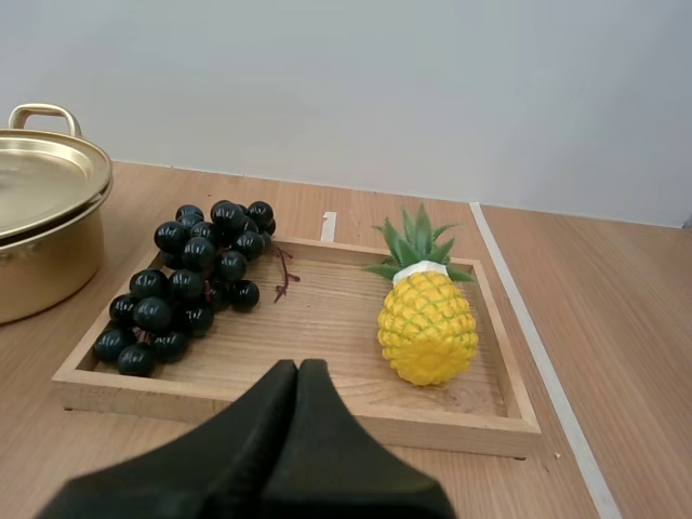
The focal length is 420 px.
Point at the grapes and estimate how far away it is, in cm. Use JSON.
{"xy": [190, 287], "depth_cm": 25.1}
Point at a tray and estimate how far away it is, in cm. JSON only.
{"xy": [337, 335], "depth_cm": 28.8}
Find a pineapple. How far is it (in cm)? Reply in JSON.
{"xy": [426, 324], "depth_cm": 22.8}
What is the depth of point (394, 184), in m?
0.485
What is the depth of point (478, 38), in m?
0.391
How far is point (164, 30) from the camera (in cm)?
39.8
